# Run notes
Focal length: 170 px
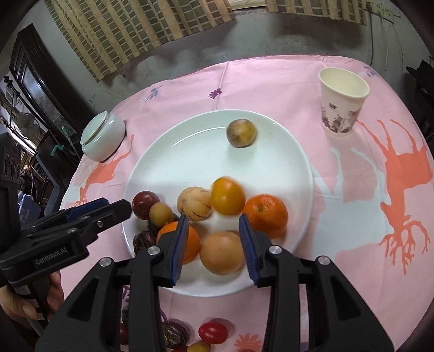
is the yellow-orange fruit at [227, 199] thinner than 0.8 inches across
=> no
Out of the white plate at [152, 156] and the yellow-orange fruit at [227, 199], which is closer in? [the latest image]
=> the yellow-orange fruit
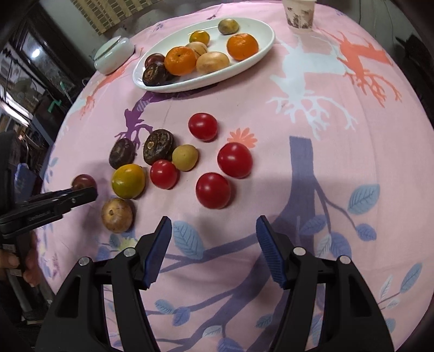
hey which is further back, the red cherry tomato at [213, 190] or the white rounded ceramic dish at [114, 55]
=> the white rounded ceramic dish
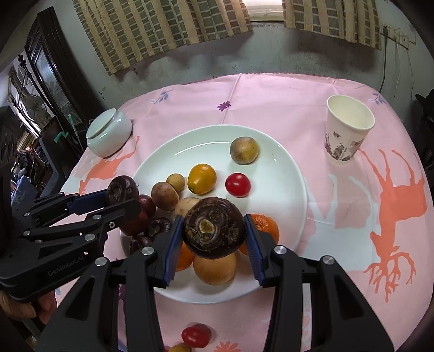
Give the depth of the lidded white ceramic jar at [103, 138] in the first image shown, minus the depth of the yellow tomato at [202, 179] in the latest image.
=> 5 inches
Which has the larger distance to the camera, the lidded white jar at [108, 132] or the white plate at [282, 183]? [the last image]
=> the lidded white jar
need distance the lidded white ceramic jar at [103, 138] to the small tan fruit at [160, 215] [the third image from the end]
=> 11 inches
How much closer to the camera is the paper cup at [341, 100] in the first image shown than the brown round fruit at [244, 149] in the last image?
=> 4 inches
